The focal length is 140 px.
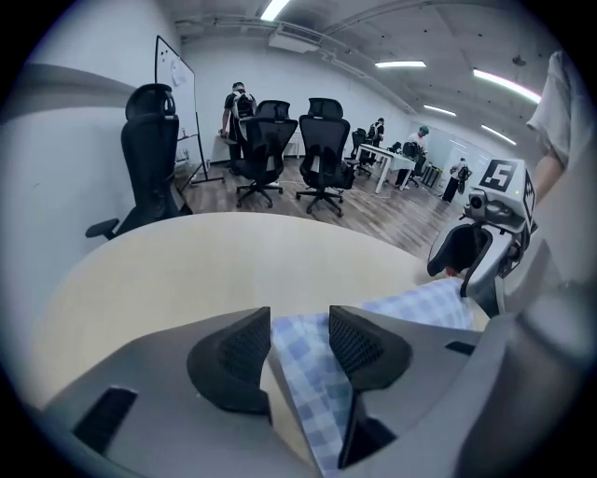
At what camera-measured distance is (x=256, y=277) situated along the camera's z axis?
156 mm

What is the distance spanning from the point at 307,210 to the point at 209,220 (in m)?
1.44

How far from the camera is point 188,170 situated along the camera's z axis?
73.09 inches

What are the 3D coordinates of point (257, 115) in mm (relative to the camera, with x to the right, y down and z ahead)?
(-344, -1017, 913)

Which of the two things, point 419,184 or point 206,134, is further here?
point 419,184

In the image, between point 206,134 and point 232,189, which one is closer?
point 232,189

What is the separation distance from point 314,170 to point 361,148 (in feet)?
5.83

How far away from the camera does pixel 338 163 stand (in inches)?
48.76

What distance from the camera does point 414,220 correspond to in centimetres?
187.6

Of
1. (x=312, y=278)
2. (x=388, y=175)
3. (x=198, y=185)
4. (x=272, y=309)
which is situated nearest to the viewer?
(x=272, y=309)

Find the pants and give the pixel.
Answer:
(308, 374)

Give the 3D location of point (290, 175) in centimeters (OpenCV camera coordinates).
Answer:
(-17.1, -116.7, 248.0)

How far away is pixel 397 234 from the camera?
1540 mm

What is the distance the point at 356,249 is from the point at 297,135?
378.0 cm

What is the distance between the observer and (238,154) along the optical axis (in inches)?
52.12

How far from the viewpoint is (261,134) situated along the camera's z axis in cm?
103.7

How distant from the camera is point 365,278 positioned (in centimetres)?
17.0

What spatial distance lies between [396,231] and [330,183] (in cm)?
105.8
